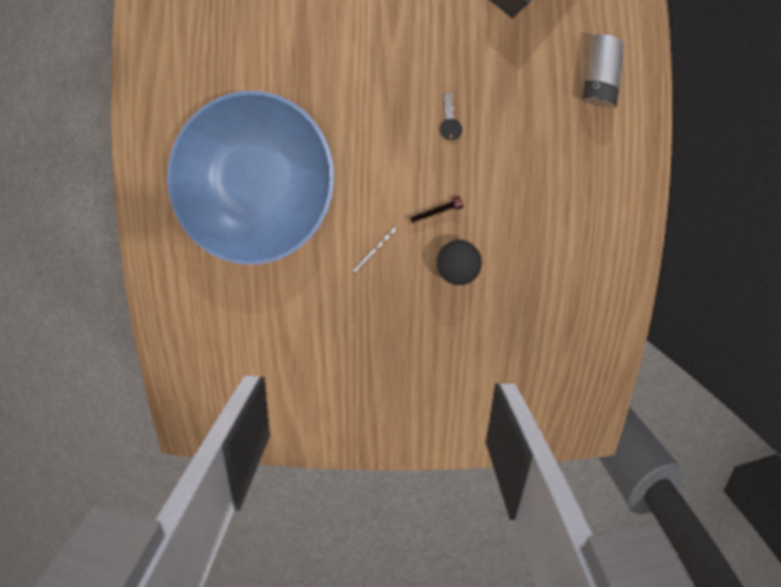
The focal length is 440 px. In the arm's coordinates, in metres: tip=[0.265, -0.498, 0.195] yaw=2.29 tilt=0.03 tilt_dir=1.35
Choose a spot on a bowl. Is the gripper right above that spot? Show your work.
Bowl: pixel (251, 176)
Where the gripper would land: (378, 241)
Error right in the picture ≈ -0.113 m
Error up in the picture ≈ 0.058 m
Picture right, in the arm's axes = (cos(yaw), sin(yaw)) = (cos(2.29), sin(2.29)) = (-0.659, 0.752)
Picture up, in the arm's axes = (-sin(yaw), cos(yaw)) = (-0.752, -0.659)
Move = error right × picture right + error up × picture up = -0.113 × (-0.659, 0.752) + 0.058 × (-0.752, -0.659) = (0.031, -0.123) m
Target = tip + move = (0.265, -0.498) + (0.031, -0.123) = (0.296, -0.621) m
Distance to move = √(0.031² + (-0.123)²) = 0.127 m
Lined up (within 0.02 m)? 0.127 ≥ 0.02, so no
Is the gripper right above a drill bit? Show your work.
Drill bit: pixel (374, 249)
Where the gripper would land: (378, 241)
Error right in the picture ≈ -0.003 m
Error up in the picture ≈ -0.007 m
Picture right, in the arm's axes = (cos(yaw), sin(yaw)) = (cos(2.29), sin(2.29)) = (-0.659, 0.752)
Picture up, in the arm's axes = (-sin(yaw), cos(yaw)) = (-0.752, -0.659)
Move = error right × picture right + error up × picture up = -0.003 × (-0.659, 0.752) + (-0.007) × (-0.752, -0.659) = (0.007, 0.002) m
Target = tip + move = (0.265, -0.498) + (0.007, 0.002) = (0.272, -0.496) m
Distance to move = √(0.007² + 0.002²) = 0.007 m
Lined up (within 0.02 m)? 0.007 < 0.02, so yes
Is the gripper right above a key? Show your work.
Key: pixel (450, 121)
Where the gripper would land: (378, 241)
Error right in the picture ≈ 0.059 m
Error up in the picture ≈ 0.107 m
Picture right, in the arm's axes = (cos(yaw), sin(yaw)) = (cos(2.29), sin(2.29)) = (-0.659, 0.752)
Picture up, in the arm's axes = (-sin(yaw), cos(yaw)) = (-0.752, -0.659)
Move = error right × picture right + error up × picture up = 0.059 × (-0.659, 0.752) + 0.107 × (-0.752, -0.659) = (-0.119, -0.026) m
Target = tip + move = (0.265, -0.498) + (-0.119, -0.026) = (0.146, -0.524) m
Distance to move = √((-0.119)² + (-0.026)²) = 0.122 m
Lined up (within 0.02 m)? 0.122 ≥ 0.02, so no
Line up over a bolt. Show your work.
Bolt: pixel (438, 210)
Where the gripper would land: (378, 241)
Error right in the picture ≈ 0.050 m
Error up in the picture ≈ 0.030 m
Picture right, in the arm's axes = (cos(yaw), sin(yaw)) = (cos(2.29), sin(2.29)) = (-0.659, 0.752)
Picture up, in the arm's axes = (-sin(yaw), cos(yaw)) = (-0.752, -0.659)
Move = error right × picture right + error up × picture up = 0.050 × (-0.659, 0.752) + 0.030 × (-0.752, -0.659) = (-0.056, 0.018) m
Target = tip + move = (0.265, -0.498) + (-0.056, 0.018) = (0.209, -0.480) m
Distance to move = √((-0.056)² + 0.018²) = 0.059 m
Already lined up (within 0.02 m)? 0.059 ≥ 0.02, so no
